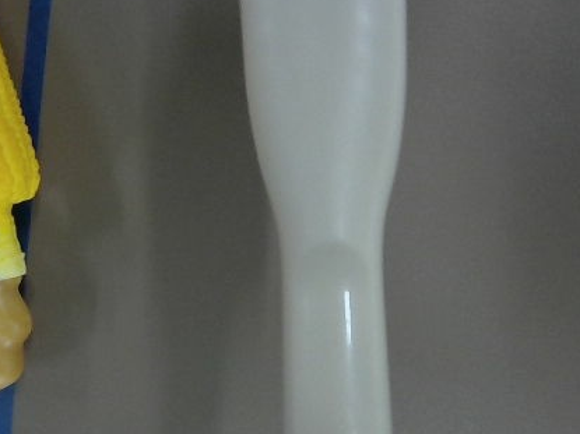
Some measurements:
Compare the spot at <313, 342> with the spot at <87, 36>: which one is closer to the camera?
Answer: spot at <313, 342>
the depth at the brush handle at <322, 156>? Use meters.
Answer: 0.135
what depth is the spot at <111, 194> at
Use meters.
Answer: 0.303
